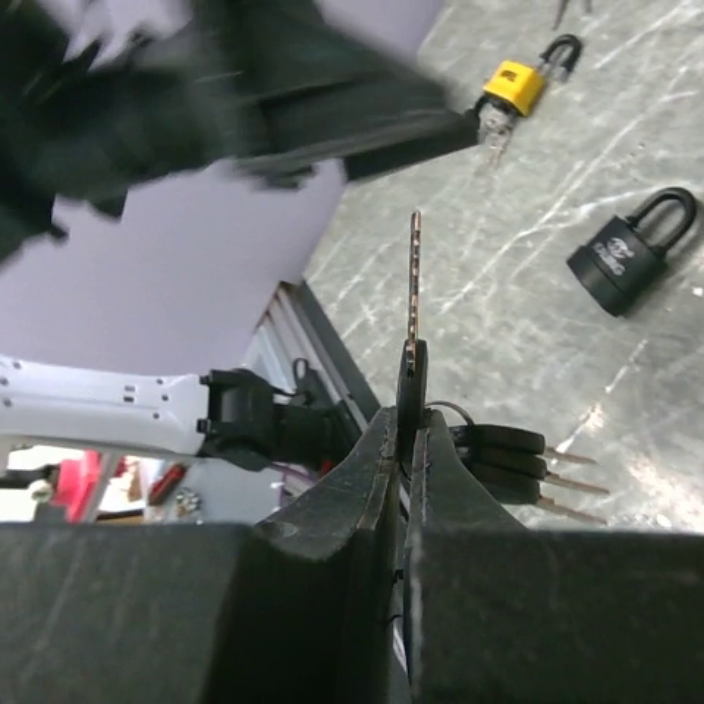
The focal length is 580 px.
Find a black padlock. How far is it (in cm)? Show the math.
Position in the image: (618, 264)
Edges: (590, 291), (689, 193)
Size in pixels = sqrt((689 - 590)^2 + (291 - 193)^2) = 139 px
True size ≈ 9.0 cm
Depth = focal length * true size / size in pixels = 580 * 9.0 / 139 = 37.6 cm
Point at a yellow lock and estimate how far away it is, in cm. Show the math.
Position in the image: (517, 84)
Edges: (504, 104), (526, 66)
Size in pixels = sqrt((526 - 504)^2 + (104 - 66)^2) = 44 px
True size ≈ 3.8 cm
Depth = focal length * true size / size in pixels = 580 * 3.8 / 44 = 50.1 cm
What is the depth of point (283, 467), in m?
0.666
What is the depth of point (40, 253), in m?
0.682
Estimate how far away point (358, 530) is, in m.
0.074
